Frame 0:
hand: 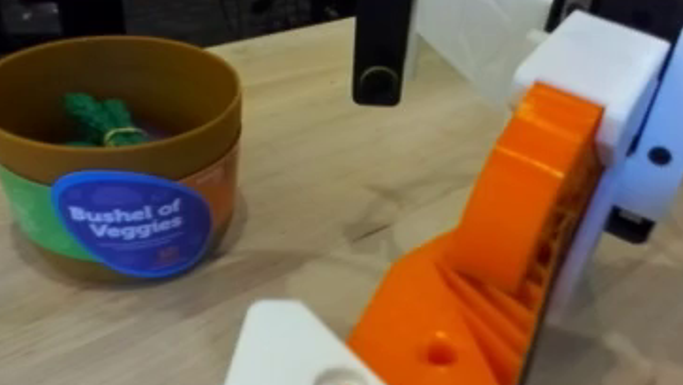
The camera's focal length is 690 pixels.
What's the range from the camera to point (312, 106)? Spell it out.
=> sixty centimetres
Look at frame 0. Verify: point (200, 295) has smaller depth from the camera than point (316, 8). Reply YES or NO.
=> YES
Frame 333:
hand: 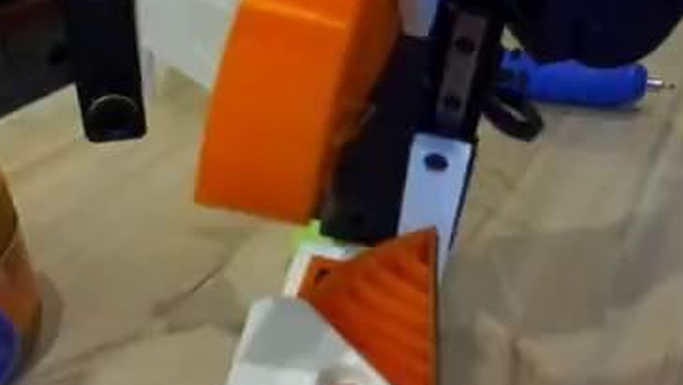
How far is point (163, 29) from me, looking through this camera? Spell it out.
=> twenty-seven centimetres
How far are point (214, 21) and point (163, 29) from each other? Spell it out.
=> three centimetres
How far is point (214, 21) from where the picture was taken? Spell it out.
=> twenty-five centimetres
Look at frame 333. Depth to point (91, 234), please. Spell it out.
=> forty-nine centimetres
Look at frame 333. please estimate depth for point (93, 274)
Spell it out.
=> forty-five centimetres
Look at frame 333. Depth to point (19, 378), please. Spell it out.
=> thirty-eight centimetres
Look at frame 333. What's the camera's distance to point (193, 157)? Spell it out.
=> fifty-seven centimetres
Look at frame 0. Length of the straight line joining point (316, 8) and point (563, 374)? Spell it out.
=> two hundred forty-four centimetres
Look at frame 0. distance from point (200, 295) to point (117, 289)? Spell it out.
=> four centimetres
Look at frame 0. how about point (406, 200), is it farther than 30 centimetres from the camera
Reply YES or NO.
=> YES
